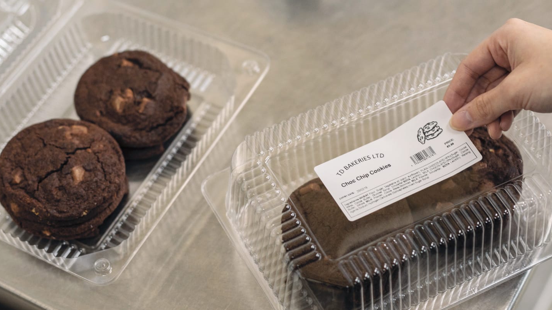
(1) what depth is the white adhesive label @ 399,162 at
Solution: I'd say 403 mm.
